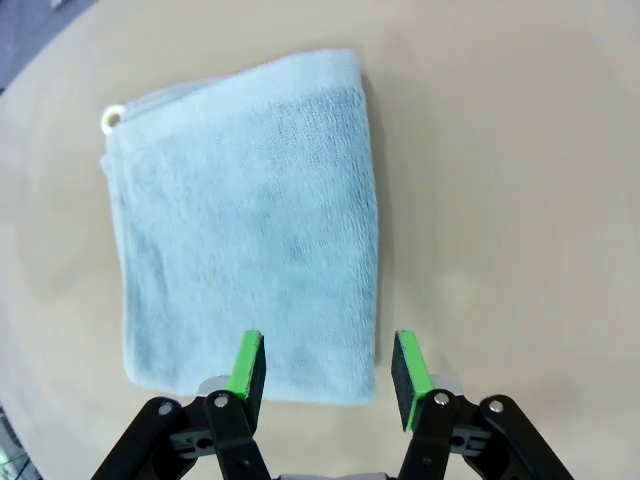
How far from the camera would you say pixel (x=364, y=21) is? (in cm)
16.9 cm.
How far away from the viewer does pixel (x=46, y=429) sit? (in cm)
36.9 cm.
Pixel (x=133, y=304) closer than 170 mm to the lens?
Nope.
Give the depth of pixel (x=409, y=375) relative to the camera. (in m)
0.111 m.
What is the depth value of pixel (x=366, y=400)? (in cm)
20.3 cm.
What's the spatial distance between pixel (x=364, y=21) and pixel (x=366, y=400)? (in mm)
217 mm.
